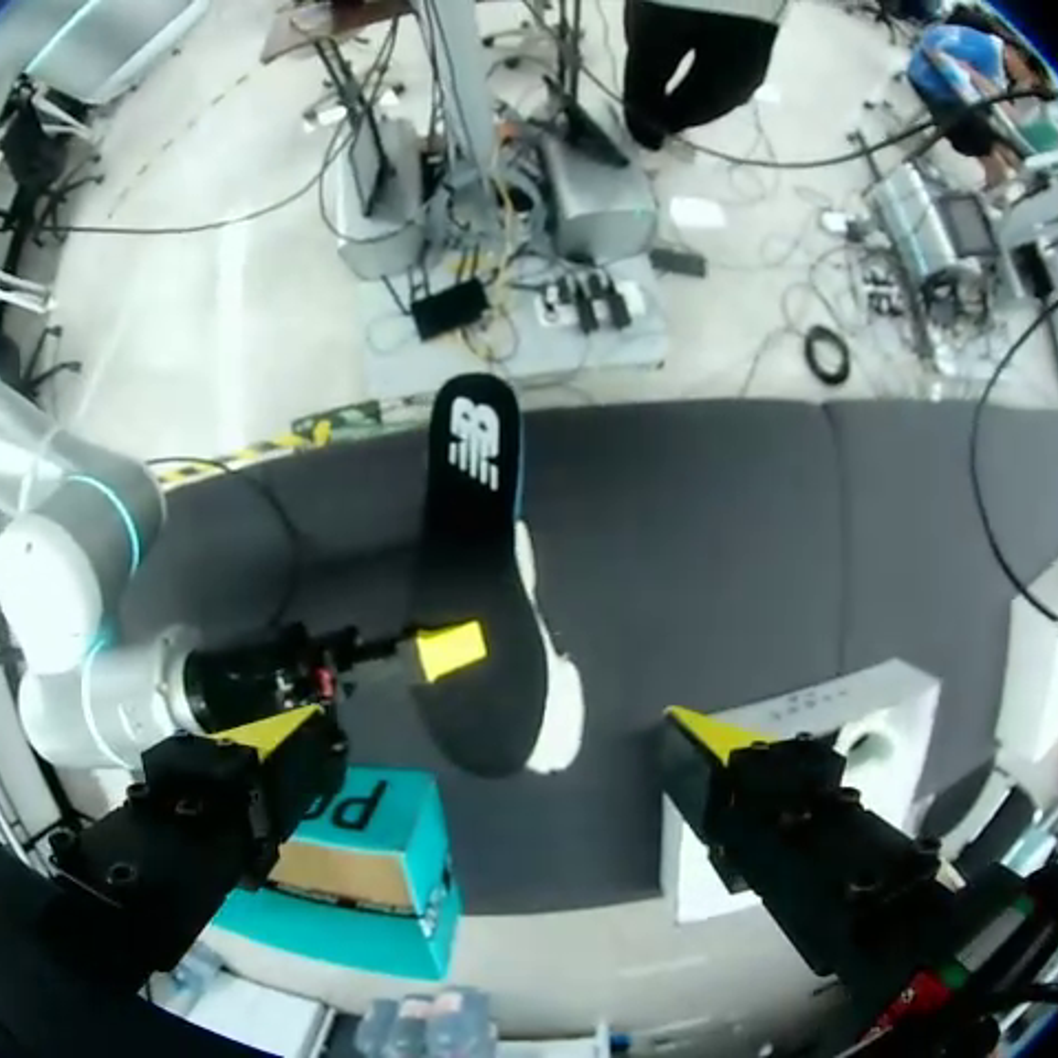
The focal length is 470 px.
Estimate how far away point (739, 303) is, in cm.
113.4
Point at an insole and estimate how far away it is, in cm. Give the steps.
Pixel: (472, 552)
Edges: (412, 579), (518, 573)
Size in the image = √((518 − 412)² + (579 − 573)²) = 106 px
Real size ≈ 6.3 cm
Depth = focal length × real size ÷ size in the image = 470 × 6.3 ÷ 106 = 27.9 cm
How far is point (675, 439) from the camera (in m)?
0.473
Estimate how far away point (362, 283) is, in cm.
112.5
